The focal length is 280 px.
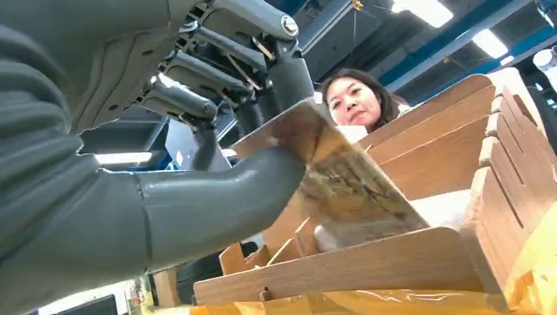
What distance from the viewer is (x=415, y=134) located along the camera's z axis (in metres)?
0.20

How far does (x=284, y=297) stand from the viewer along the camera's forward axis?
0.412 feet

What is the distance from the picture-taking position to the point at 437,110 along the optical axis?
0.19m

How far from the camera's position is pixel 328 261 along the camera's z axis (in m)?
0.10

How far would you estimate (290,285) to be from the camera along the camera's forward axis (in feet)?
0.40

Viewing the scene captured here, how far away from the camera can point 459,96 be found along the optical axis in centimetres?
18.2

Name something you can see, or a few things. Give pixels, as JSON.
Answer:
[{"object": "box", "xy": [368, 269]}, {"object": "brown patterned card", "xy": [348, 190]}]

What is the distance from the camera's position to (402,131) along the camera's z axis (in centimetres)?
20.9
